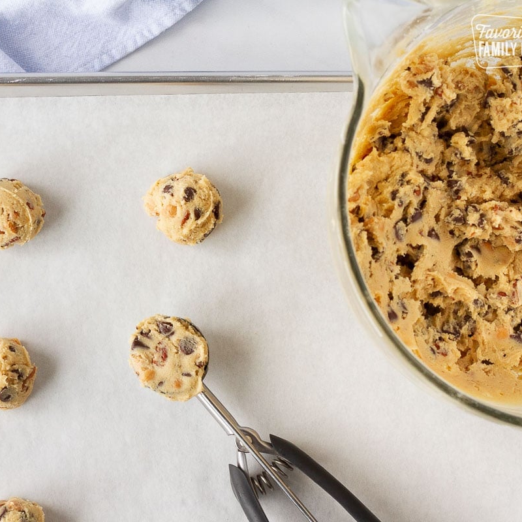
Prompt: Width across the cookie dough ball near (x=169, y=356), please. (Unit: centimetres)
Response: 4.2

